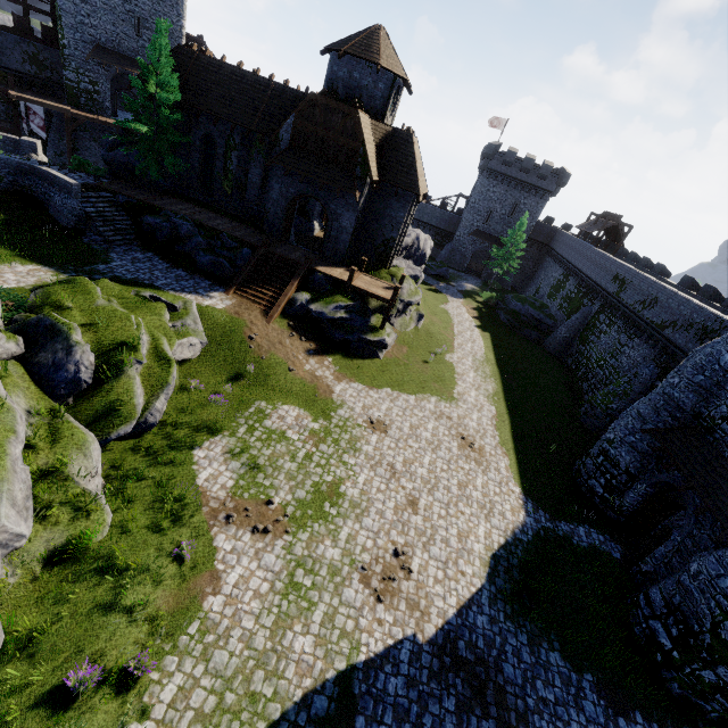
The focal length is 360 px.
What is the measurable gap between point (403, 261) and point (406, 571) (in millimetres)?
24773

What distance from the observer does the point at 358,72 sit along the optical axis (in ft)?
75.9

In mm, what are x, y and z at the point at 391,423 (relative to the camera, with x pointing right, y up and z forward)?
(1486, -3184, 19406)

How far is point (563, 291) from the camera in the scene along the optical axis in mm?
44406

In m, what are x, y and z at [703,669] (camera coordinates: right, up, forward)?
(11.31, -10.17, 12.12)

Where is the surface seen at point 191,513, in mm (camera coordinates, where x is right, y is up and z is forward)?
(-5678, -4928, 11992)

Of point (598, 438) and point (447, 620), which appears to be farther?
point (598, 438)

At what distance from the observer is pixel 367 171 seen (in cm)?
2258

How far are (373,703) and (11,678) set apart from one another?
320 inches

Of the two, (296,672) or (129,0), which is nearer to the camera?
(296,672)

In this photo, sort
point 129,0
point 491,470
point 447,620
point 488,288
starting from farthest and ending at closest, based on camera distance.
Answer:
point 488,288 > point 129,0 > point 491,470 > point 447,620

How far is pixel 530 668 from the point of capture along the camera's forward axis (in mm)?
11805

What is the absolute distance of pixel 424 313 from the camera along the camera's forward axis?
32625 mm

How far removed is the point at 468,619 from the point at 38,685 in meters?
11.4

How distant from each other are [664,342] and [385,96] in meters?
24.8

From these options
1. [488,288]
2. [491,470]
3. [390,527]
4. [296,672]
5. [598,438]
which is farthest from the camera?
[488,288]

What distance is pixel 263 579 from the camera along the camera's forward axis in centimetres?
1111

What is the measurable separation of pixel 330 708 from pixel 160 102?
3144cm

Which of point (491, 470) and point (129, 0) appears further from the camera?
point (129, 0)

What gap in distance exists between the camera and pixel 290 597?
10938mm

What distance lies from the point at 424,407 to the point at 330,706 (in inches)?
574

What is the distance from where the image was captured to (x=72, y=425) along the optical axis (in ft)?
37.9

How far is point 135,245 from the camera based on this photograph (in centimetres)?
2264
